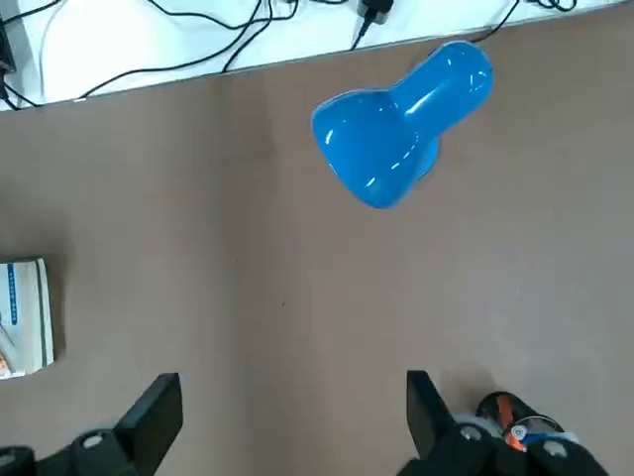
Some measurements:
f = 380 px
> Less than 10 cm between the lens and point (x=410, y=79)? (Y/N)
N
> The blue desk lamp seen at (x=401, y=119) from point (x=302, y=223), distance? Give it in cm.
33.9 cm
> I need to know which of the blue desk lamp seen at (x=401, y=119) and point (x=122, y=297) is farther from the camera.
point (x=122, y=297)
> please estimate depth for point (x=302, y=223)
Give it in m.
0.613 m
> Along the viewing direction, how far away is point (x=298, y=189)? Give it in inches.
24.2 in
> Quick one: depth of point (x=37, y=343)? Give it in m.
0.591 m
